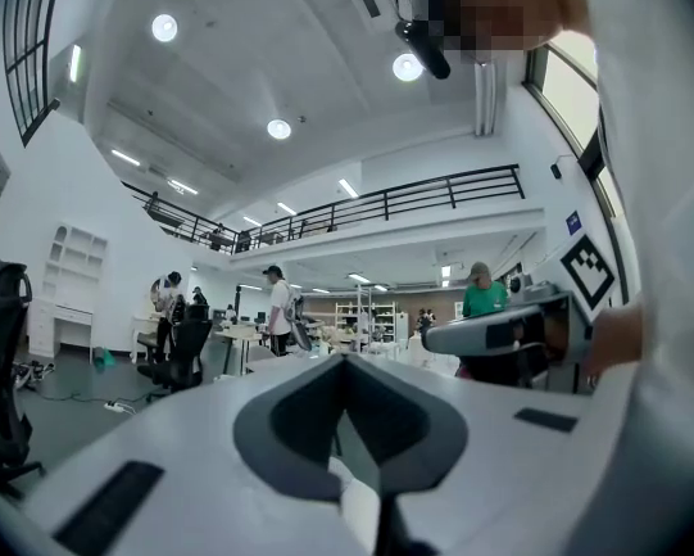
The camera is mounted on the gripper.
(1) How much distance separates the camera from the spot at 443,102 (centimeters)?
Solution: 324.5cm, roughly.
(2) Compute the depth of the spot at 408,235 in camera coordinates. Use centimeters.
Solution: Roughly 319.6cm from the viewpoint.
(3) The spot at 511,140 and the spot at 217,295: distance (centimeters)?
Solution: Best guess: 920.6cm.
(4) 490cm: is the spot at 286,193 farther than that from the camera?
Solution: Yes
